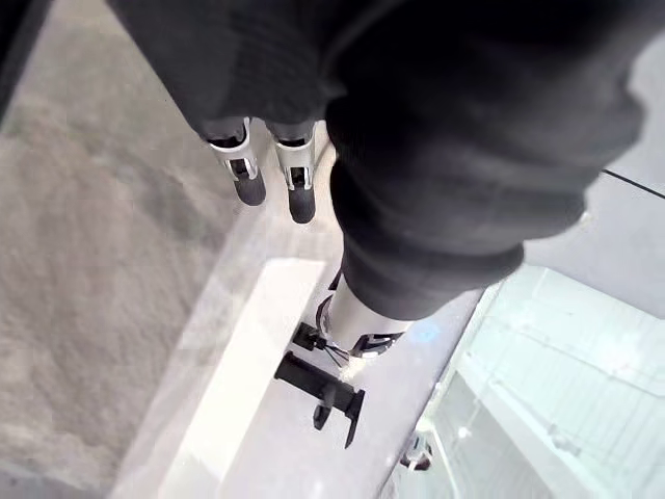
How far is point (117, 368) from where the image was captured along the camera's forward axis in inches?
6.13

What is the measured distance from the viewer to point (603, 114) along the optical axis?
0.041 meters

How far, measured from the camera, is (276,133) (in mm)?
105

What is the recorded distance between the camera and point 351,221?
66 mm

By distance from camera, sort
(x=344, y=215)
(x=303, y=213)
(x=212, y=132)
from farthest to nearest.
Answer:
(x=303, y=213), (x=212, y=132), (x=344, y=215)

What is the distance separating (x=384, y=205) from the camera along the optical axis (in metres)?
0.056

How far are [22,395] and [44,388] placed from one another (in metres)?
0.014

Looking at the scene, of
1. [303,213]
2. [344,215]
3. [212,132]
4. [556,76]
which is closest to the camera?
[556,76]

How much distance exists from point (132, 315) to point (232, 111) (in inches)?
4.96

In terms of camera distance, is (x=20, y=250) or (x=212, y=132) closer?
(x=212, y=132)

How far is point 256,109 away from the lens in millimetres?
73

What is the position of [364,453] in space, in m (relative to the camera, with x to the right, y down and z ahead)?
(0.046, 0.388, 0.635)

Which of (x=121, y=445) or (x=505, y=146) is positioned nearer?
(x=505, y=146)

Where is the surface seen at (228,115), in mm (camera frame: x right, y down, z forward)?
(-29, -37, 80)

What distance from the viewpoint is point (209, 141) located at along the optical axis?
0.112m

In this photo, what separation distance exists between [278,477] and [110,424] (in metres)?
0.612

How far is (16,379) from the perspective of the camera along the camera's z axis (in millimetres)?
160

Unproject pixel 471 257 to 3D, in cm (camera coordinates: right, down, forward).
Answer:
(2.5, -0.1, 6.1)

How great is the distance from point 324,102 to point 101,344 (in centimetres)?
16.7

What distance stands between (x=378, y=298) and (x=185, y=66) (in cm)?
6.8

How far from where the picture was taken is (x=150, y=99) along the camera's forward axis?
153 millimetres

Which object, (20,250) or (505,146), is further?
(20,250)
